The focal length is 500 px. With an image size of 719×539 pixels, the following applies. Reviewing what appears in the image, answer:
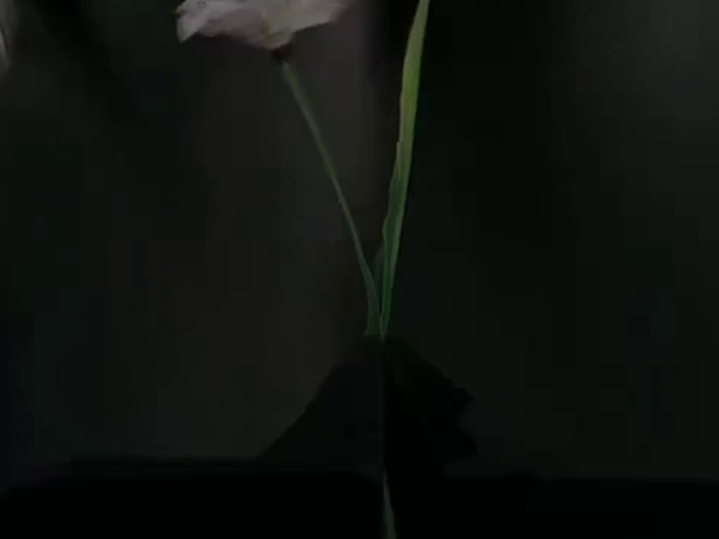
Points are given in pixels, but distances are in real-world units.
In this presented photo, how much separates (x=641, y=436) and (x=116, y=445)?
0.900 feet

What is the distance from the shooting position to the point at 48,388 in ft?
0.930

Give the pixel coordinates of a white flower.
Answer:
(260,17)

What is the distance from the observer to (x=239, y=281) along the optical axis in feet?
0.995

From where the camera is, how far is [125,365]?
28.6 cm

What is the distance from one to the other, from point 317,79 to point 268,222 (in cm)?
11.7

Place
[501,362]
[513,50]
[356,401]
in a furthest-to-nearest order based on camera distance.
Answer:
[513,50], [501,362], [356,401]

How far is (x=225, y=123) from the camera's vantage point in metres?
0.351

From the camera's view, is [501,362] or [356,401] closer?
[356,401]

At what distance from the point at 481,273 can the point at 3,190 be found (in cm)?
33.6

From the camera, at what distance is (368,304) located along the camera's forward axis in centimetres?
28.9

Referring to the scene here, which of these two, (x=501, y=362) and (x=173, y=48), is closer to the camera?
(x=501, y=362)

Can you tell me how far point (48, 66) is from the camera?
38.8 cm

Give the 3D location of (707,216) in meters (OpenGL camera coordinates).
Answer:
(0.200, 0.030, -0.296)

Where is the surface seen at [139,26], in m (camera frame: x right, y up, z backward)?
(-0.179, 0.197, -0.396)

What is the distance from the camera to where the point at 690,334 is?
0.270 m

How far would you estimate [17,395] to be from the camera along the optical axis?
11.15 inches

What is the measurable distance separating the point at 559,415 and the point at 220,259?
212mm
